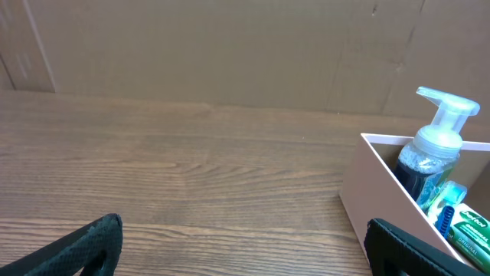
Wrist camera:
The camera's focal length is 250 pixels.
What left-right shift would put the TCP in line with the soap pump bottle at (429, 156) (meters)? Looks like 0.199 m to the right.
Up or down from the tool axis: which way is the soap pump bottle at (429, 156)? In the gripper frame, the vertical direction toward the soap pump bottle at (429, 156) is down.
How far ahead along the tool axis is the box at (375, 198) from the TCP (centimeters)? That'd be 13.5 cm.
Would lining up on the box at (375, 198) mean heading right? yes
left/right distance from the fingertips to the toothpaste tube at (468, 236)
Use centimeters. For the toothpaste tube at (468, 236): 25.3 cm to the right.
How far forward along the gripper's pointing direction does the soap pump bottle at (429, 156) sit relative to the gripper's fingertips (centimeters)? 16.0 cm along the approach axis.
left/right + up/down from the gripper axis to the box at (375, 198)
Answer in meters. The alignment correction needed for the box at (375, 198) in the tool frame is 0.136 m to the right and 0.097 m down.
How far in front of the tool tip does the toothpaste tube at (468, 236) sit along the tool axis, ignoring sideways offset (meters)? 0.132 m ahead.
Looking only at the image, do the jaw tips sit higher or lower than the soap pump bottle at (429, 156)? The jaw tips are lower in the image.
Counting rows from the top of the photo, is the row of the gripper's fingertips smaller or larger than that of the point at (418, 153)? The row number is larger for the gripper's fingertips.
